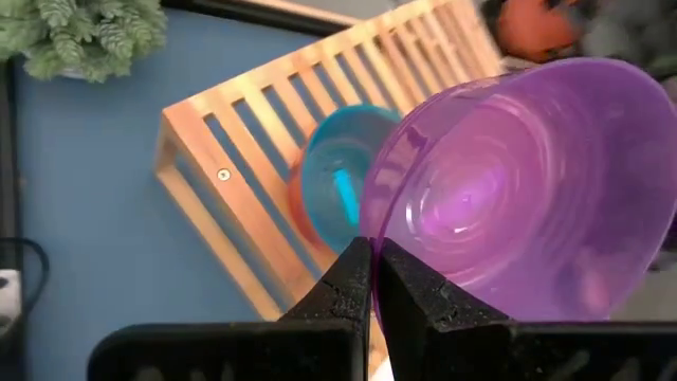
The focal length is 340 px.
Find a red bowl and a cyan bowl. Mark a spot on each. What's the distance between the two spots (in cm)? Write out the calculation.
Red bowl: pixel (298, 206), depth ≈ 25.0 cm
Cyan bowl: pixel (333, 189), depth ≈ 27.2 cm
Difference across the image ≈ 2.8 cm
Depth difference = 27.2 − 25.0 = 2.2 cm
Total distance = √(difference across the image² + depth difference²) = √(2.8² + 2.2²) = 3.6 cm
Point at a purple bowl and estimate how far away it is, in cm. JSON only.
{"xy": [519, 191], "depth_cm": 14.7}
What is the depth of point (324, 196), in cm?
26.8
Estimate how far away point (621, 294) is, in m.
0.138
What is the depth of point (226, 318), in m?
0.379
